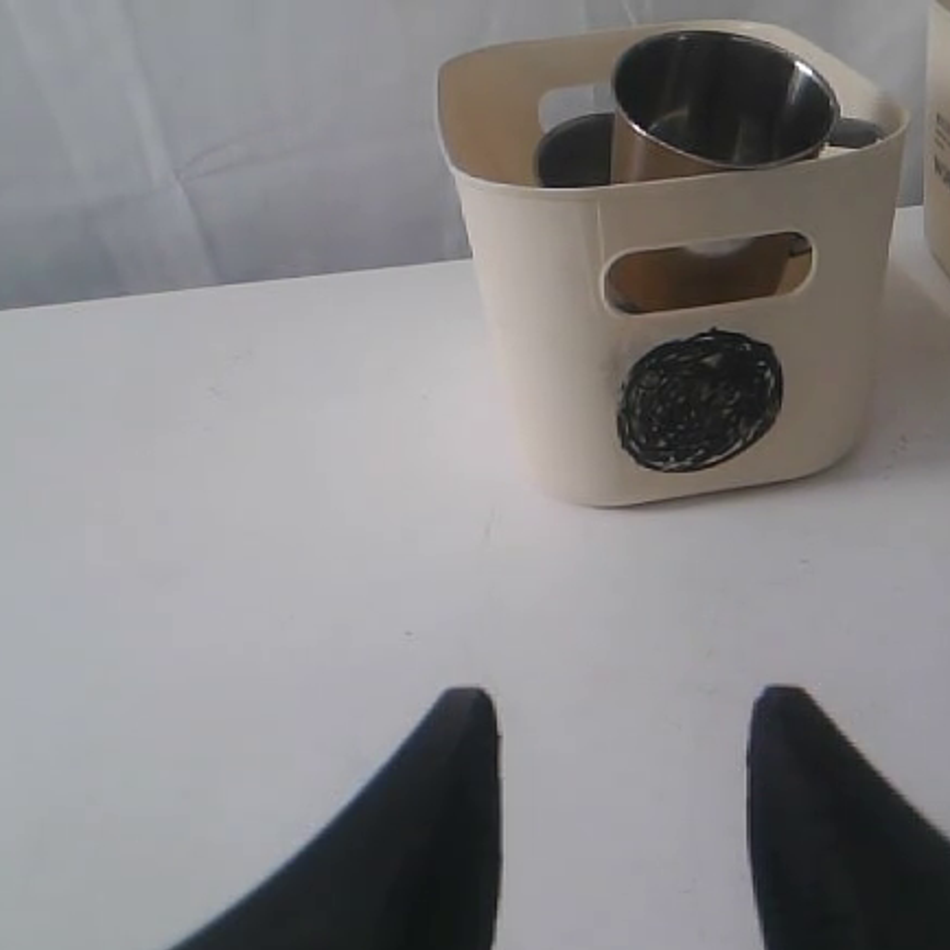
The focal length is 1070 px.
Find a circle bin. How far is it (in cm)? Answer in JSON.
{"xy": [679, 327], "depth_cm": 44.3}
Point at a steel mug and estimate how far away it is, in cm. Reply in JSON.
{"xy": [721, 99], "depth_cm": 54.7}
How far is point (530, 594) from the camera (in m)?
0.46
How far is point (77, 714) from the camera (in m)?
0.42
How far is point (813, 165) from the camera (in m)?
0.41
